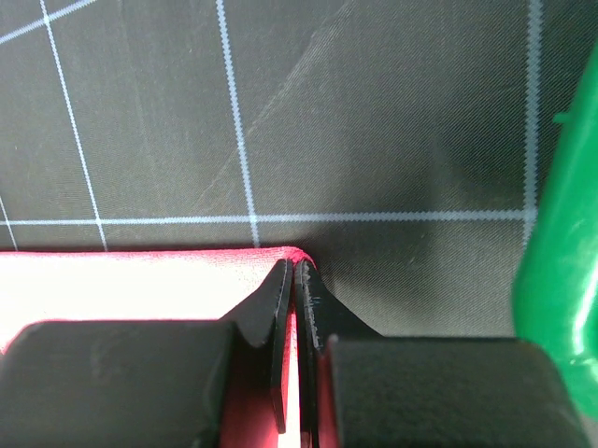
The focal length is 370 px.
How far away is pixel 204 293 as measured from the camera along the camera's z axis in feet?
0.582

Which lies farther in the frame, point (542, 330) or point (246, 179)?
point (246, 179)

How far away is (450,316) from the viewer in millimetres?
133

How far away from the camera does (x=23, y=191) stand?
23.9 cm

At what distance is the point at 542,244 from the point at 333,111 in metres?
0.087

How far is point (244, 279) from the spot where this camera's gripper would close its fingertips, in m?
0.029

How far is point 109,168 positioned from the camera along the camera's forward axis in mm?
195

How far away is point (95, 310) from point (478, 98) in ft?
0.734

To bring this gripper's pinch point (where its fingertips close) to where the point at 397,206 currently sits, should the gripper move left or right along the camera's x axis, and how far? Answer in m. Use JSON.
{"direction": "right", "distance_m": 0.038}

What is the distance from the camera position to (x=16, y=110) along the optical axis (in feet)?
0.717

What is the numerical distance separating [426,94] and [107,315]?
20.5 centimetres

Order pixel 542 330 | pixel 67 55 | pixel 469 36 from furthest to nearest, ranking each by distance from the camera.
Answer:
1. pixel 67 55
2. pixel 469 36
3. pixel 542 330

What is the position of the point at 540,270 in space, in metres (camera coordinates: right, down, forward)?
(0.043, 0.008, 0.065)

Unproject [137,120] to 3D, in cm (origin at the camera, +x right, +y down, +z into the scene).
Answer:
(-7.9, -5.0, 17.6)

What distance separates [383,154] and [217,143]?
0.239 ft

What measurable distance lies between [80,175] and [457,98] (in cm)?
19.8

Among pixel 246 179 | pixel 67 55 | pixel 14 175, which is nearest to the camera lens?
pixel 246 179

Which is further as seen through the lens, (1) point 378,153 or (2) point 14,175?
(2) point 14,175

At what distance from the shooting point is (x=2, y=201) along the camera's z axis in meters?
0.255

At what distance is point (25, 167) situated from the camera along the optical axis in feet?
0.755

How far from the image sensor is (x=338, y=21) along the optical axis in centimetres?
12.3

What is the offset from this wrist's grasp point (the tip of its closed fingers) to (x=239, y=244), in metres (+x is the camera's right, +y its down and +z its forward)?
(-0.025, -0.009, 0.019)

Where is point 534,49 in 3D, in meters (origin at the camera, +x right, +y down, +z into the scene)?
(0.066, -0.049, 0.101)

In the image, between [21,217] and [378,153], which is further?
[21,217]

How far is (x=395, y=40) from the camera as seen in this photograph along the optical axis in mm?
117

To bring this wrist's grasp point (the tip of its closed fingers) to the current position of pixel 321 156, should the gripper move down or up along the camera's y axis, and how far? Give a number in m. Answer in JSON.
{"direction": "up", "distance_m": 0.043}

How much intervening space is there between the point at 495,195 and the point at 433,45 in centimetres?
5.1
